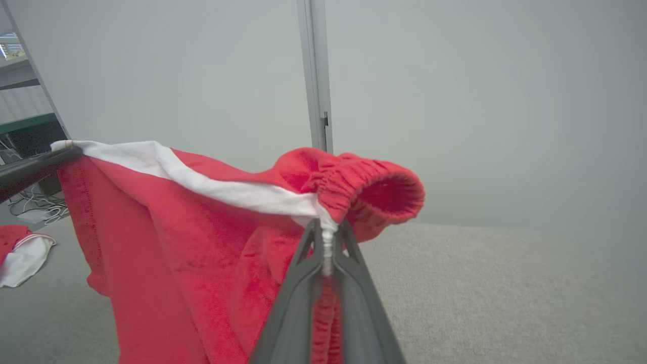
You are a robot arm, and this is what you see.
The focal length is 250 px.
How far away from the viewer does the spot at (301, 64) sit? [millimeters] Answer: The camera is 607 mm from the spot at (301, 64).
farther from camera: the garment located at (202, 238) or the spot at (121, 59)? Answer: The spot at (121, 59) is further away.
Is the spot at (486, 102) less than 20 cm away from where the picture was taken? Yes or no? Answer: No
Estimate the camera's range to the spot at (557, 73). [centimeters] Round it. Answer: The spot at (557, 73) sits about 46 cm away.
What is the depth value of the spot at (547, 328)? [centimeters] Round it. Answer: Depth: 24 cm.
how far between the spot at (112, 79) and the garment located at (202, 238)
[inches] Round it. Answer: Estimated: 37 in.
